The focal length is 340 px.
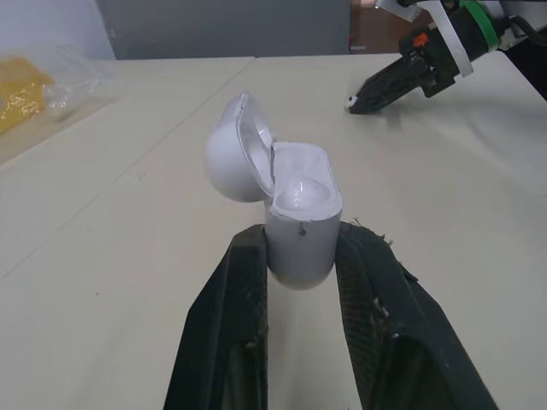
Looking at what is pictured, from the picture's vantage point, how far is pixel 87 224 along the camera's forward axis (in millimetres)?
255

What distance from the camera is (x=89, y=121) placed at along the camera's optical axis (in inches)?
16.98

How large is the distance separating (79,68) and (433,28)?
44.6 cm

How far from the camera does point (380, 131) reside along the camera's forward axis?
321 millimetres

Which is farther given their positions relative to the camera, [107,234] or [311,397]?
[107,234]

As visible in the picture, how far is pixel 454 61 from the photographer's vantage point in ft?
0.911

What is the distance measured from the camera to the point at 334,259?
0.299 ft

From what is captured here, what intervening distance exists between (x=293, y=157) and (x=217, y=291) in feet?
0.149

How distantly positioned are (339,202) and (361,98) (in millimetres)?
288

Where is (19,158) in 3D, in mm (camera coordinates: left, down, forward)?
(280, -51, 364)

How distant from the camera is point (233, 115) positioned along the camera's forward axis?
89 mm

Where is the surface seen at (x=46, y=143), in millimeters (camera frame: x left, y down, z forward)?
(268, -73, 391)

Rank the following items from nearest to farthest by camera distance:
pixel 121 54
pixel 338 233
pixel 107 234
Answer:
pixel 338 233, pixel 107 234, pixel 121 54

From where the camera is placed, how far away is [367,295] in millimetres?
65

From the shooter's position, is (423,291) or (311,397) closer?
(423,291)

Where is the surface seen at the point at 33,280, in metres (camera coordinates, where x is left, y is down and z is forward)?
(0.155, 0.048, 0.214)

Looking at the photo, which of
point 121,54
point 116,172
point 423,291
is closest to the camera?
point 423,291

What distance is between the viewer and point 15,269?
22.3 centimetres

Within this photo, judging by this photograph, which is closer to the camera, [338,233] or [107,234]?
[338,233]

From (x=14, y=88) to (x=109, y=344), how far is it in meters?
0.398

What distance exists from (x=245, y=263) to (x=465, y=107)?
13.93 inches

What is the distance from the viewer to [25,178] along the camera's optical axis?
32.6cm

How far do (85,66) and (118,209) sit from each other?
1.039ft
